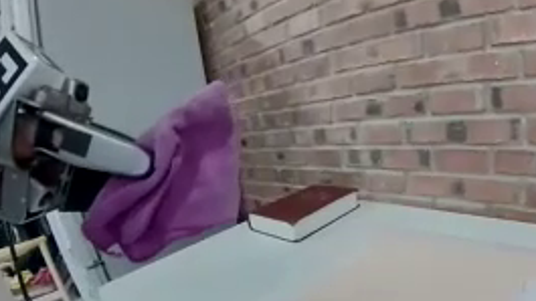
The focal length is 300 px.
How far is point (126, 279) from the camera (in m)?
0.570
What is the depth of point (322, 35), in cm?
72.4
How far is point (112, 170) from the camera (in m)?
0.221
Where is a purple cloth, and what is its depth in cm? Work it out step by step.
Pixel: (187, 196)
Edges: (140, 140), (204, 231)
Size in pixels = sqrt((204 - 140)^2 + (231 - 140)^2) = 111 px
Physical size ≈ 9.5 cm
Distance from the camera = focal length * physical size / size in pixels = 300 * 9.5 / 111 = 25.7 cm
